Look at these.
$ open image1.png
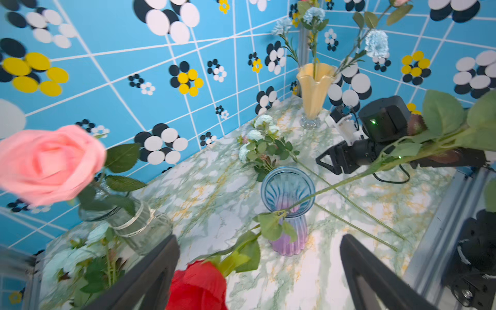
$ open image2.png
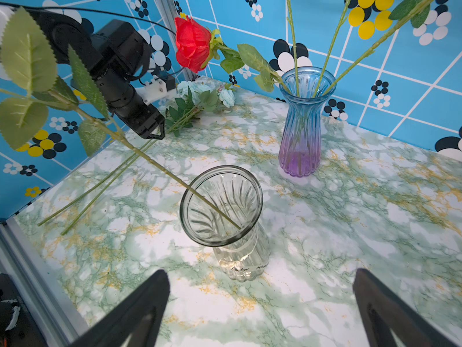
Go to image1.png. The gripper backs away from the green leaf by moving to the right.
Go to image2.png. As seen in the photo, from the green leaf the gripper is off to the right.
